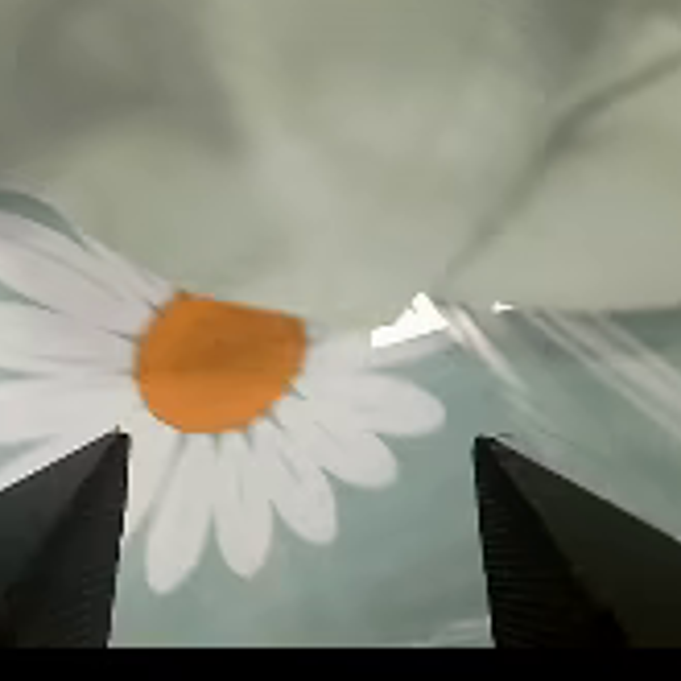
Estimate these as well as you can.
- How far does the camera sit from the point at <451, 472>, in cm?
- 26 centimeters.
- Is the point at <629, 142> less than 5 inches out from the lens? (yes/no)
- No.
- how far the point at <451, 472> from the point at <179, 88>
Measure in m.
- 0.13 meters.
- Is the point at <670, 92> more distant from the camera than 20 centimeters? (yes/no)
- Yes.
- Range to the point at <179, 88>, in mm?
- 188 millimeters.
